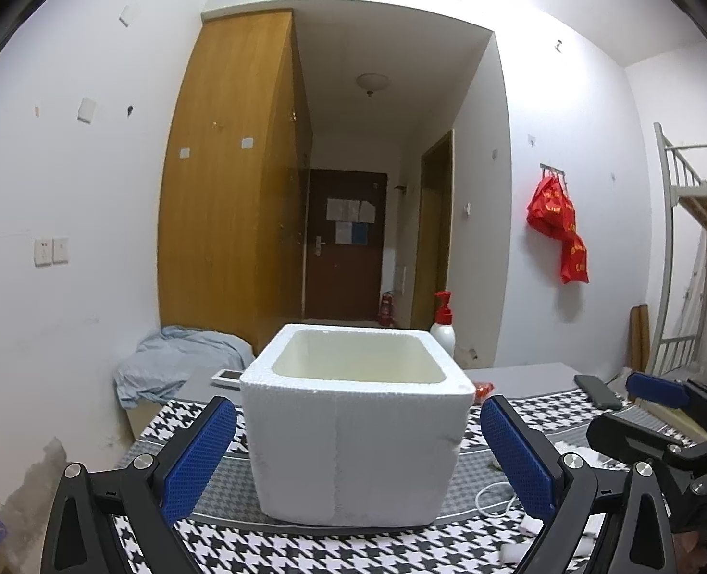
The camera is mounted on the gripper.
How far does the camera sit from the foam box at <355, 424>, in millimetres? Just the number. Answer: 198
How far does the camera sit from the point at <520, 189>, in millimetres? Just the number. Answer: 1342
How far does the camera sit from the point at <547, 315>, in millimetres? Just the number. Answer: 1442
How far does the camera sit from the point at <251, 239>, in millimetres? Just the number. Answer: 1386
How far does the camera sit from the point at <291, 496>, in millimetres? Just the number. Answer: 208
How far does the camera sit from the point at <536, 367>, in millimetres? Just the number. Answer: 641
